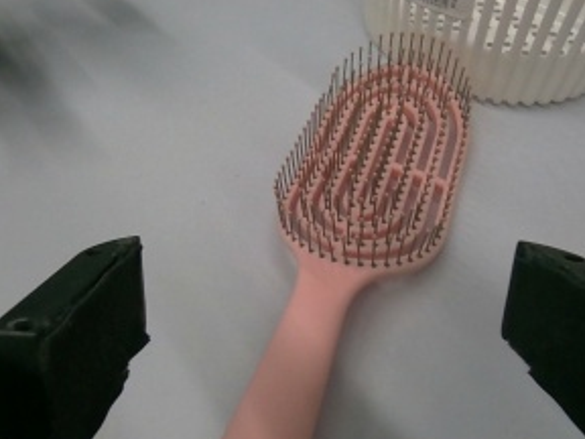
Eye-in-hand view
Which is further off, point (x=561, y=13) or the pink handle near (x=287, y=389)?
1. the pink handle near (x=287, y=389)
2. point (x=561, y=13)
Answer: 2. point (x=561, y=13)
Measure the straight-line distance from point (x=303, y=393) to point (x=177, y=187).
1. 4.9 inches
2. 15.6 inches
3. 8.8 inches
4. 27.7 inches
Answer: 1. 4.9 inches
depth from camera for point (x=533, y=265)
1. 1.7 inches
2. 3.4 inches
Answer: 2. 3.4 inches
